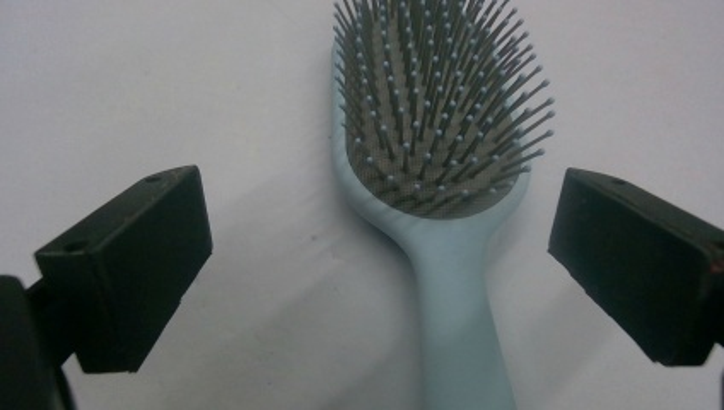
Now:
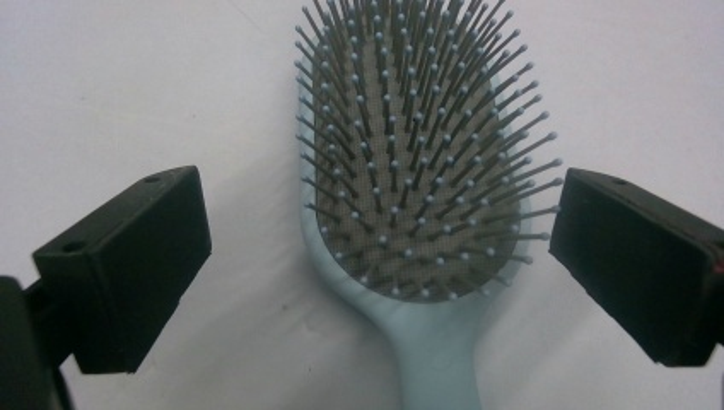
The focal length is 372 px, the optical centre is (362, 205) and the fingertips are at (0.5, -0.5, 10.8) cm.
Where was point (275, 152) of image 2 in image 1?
[309, 116]
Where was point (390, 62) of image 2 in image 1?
[411, 36]
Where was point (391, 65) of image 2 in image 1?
[412, 38]
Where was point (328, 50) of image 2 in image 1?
[361, 28]
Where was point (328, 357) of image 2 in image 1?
[352, 280]
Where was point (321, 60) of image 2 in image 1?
[355, 35]
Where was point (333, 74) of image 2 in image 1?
[363, 46]
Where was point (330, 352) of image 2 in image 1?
[354, 276]
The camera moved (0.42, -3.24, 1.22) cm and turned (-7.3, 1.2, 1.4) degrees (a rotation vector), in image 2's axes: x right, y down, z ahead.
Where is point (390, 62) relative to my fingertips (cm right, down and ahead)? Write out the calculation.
Same point in image 1: (411, 36)
Lens distortion: small
With the camera's turn undone = (411, 36) rotated by (7.3, -1.2, -1.4) degrees = (401, -26)
Disparity in y = -26 - 62 = -88 px
Pixels from centre = -26 - 205 = -231 px
Depth = (focal length · move down - pixels from centre · move ahead) / disparity = (372 · (-3.24) - (-231) · 1.22) / (-88) = (-1205.28 - (-281.82)) / (-88) = -923.46 / (-88) = 10.5 cm
Right of the camera = (x - centre x) · depth / focal length = (390 - 362) · 10.5 / 372 = 0.8 cm
Down from the camera = (y - centre y) · depth / focal length = (62 - 205) · 10.5 / 372 = -4.0 cm
Offset = (right, down, depth) - fingertips = (0.8, -4.0, 10.5) - (0.5, -0.5, 10.8) = (0.3, -3.5, -0.3) cm
Would the fingertips close on that exact spot? no
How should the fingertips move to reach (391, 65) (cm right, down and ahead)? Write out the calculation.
Same point in image 1: (412, 38)
Lens distortion: small
With the camera's turn undone = (412, 38) rotated by (7.3, -1.2, -1.4) degrees = (402, -23)
Disparity in y = -23 - 65 = -88 px
Pixels from centre = -23 - 205 = -228 px
Depth = (focal length · move down - pixels from centre · move ahead) / disparity = (372 · (-3.24) - (-228) · 1.22) / (-88) = (-1205.28 - (-278.16)) / (-88) = -927.12 / (-88) = 10.5 cm
Right of the camera = (x - centre x) · depth / focal length = (391 - 362) · 10.5 / 372 = 0.8 cm
Down from the camera = (y - centre y) · depth / focal length = (65 - 205) · 10.5 / 372 = -4.0 cm
Offset = (right, down, depth) - fingertips = (0.8, -4.0, 10.5) - (0.5, -0.5, 10.8) = (0.3, -3.5, -0.3) cm
Would the fingertips close on that exact spot? no
